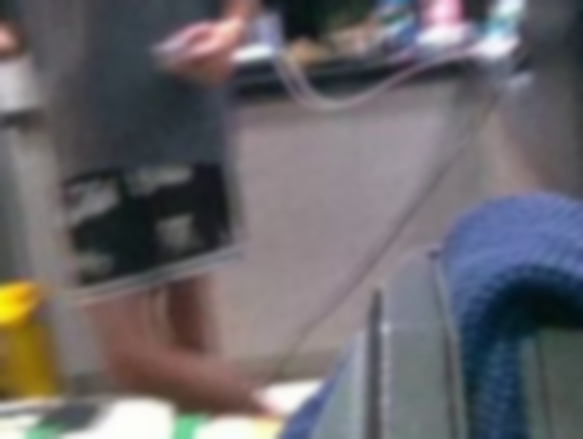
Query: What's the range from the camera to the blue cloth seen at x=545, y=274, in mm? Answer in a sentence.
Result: It's about 82 millimeters away.
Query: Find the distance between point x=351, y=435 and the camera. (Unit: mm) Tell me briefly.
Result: Somewhere near 76 millimeters.
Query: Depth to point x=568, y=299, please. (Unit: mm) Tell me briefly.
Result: About 82 millimeters.
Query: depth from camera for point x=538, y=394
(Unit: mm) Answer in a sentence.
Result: It's about 79 millimeters away.
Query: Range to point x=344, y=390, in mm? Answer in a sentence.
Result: It's about 81 millimeters away.
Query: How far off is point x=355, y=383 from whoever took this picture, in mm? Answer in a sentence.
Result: It's roughly 81 millimeters from the lens.
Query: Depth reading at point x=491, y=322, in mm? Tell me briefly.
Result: Maybe 82 millimeters.
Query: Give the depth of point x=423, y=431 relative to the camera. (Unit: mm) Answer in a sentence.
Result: It's 74 millimeters away.
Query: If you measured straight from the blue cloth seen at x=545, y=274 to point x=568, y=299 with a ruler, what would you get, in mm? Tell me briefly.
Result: roughly 3 millimeters
